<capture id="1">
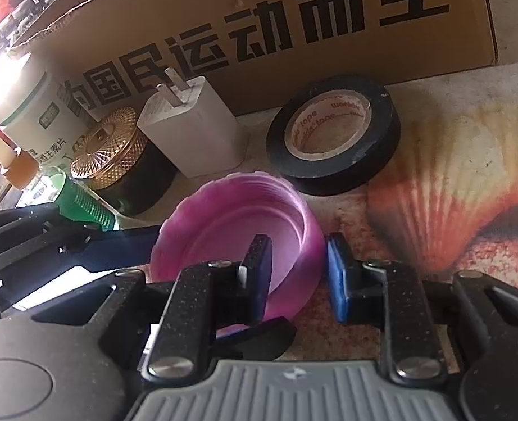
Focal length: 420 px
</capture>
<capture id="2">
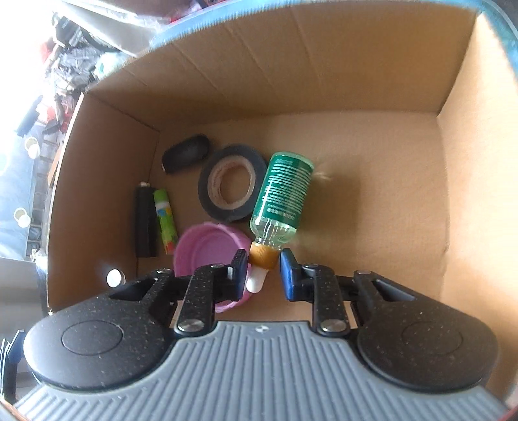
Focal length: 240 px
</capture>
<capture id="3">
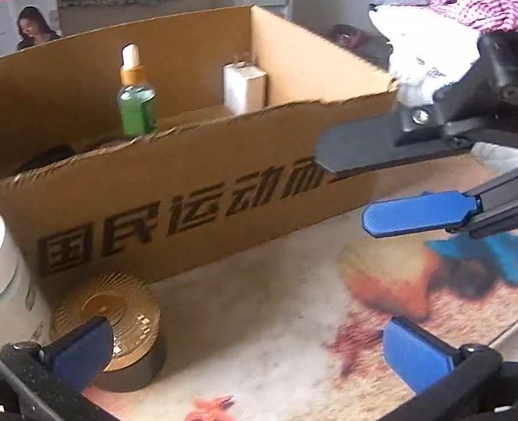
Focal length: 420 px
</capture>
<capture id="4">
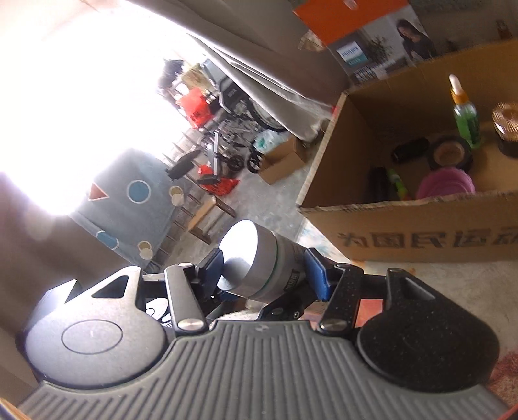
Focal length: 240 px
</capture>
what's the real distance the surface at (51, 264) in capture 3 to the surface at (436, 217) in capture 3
Approx. 21.2cm.
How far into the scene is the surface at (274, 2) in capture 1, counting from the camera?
Approx. 17.9cm.
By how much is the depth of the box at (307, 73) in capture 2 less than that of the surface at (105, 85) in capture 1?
10.2cm.
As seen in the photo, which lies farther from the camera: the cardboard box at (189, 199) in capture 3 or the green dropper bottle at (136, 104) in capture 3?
The green dropper bottle.
